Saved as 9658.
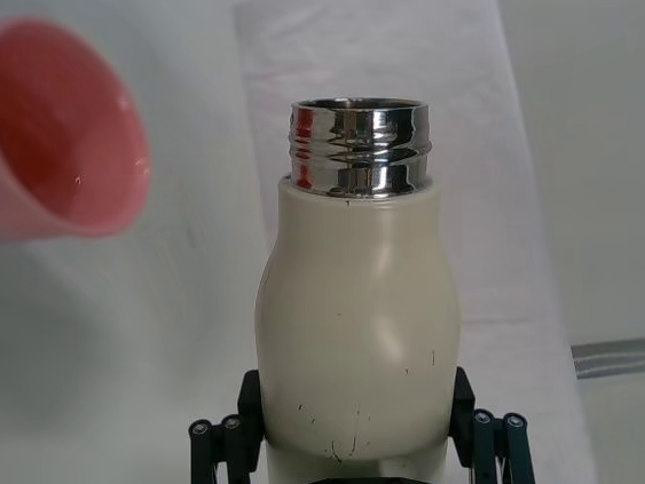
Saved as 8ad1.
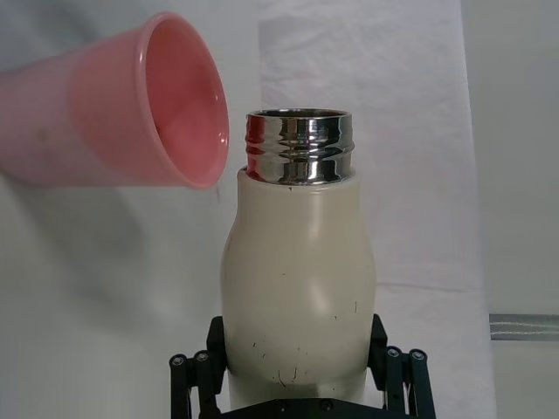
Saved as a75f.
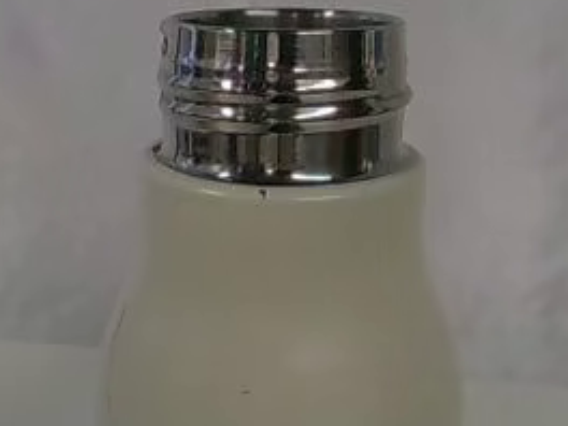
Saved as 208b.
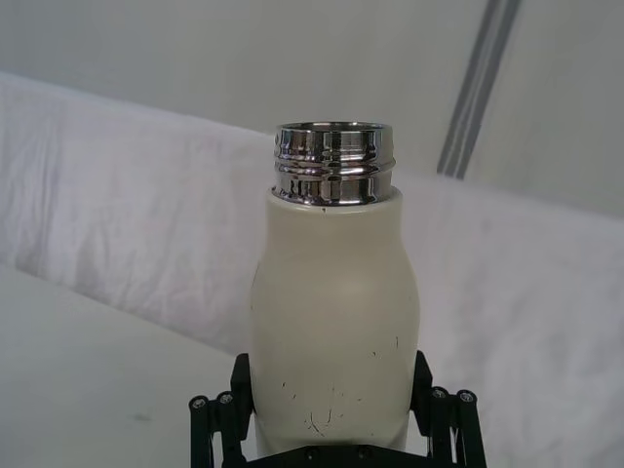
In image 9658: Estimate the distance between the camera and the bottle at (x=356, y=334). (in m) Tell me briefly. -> Roughly 0.13 metres.
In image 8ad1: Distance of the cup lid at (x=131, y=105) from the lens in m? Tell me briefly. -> The depth is 0.11 metres.
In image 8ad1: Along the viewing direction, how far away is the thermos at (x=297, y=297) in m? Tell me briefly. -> I'd estimate 0.13 metres.
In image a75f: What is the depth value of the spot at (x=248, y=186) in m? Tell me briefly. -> 0.13 metres or so.
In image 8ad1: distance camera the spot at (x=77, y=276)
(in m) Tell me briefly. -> Somewhere near 0.18 metres.
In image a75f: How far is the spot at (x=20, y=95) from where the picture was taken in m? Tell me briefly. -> I'd estimate 0.54 metres.
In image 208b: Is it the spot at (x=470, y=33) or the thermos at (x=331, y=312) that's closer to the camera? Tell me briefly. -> The thermos at (x=331, y=312) is closest.
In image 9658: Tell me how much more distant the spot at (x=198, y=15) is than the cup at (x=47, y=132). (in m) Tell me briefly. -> Roughly 0.27 metres.
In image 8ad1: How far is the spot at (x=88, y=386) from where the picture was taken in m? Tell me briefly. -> Roughly 0.18 metres from the viewpoint.
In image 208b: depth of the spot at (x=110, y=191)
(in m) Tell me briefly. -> 0.64 metres, roughly.
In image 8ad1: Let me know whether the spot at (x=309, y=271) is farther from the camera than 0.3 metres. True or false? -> false
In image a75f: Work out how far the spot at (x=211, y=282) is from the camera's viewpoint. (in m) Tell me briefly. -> Somewhere near 0.13 metres.
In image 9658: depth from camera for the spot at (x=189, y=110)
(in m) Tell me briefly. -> The depth is 0.39 metres.
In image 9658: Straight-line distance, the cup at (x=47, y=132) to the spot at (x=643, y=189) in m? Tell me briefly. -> Around 0.82 metres, point to point.
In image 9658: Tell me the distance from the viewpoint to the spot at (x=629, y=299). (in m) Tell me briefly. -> 0.69 metres or so.
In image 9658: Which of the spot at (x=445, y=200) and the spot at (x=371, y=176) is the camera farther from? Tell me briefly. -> I think the spot at (x=445, y=200).
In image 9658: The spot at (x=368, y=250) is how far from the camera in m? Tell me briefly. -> Depth: 0.12 metres.
